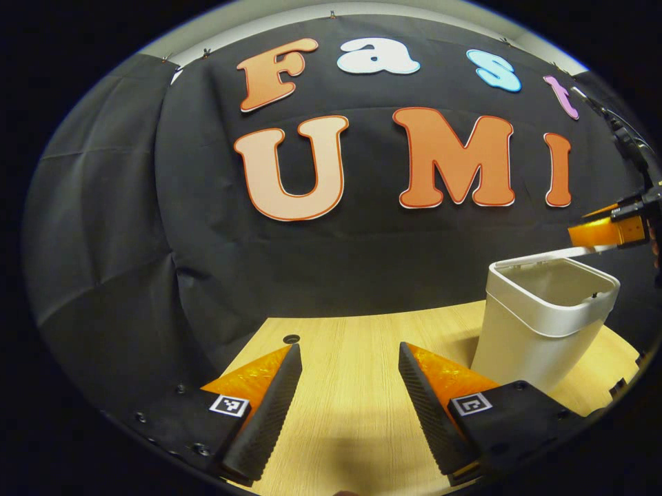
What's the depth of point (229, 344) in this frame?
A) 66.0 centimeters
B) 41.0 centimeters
A
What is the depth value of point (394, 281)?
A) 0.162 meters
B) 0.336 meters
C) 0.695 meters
C
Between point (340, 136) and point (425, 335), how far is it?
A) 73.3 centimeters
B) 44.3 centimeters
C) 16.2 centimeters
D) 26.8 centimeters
A
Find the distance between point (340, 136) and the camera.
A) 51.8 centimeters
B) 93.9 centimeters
A
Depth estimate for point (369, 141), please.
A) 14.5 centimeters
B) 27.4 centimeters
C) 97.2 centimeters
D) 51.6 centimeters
D
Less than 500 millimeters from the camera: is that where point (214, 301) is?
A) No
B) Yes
A
